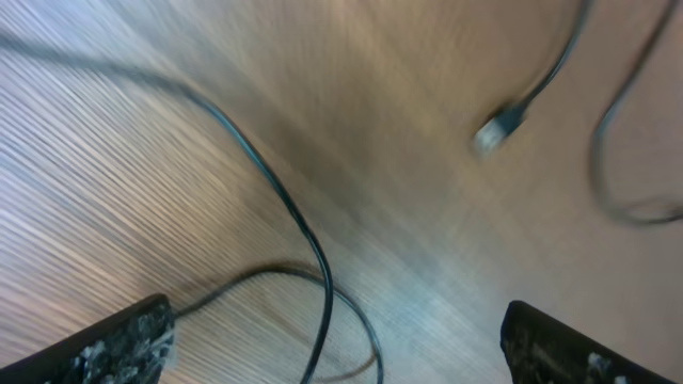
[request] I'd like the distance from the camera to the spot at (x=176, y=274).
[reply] Approx. 15.7 centimeters
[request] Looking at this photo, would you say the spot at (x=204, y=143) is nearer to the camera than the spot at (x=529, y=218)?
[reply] Yes
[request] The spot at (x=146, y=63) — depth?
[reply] Approx. 12.9 centimeters
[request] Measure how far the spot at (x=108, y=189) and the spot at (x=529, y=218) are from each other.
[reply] Approx. 23.4 centimeters
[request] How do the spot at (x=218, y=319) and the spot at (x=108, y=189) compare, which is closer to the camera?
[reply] The spot at (x=108, y=189)
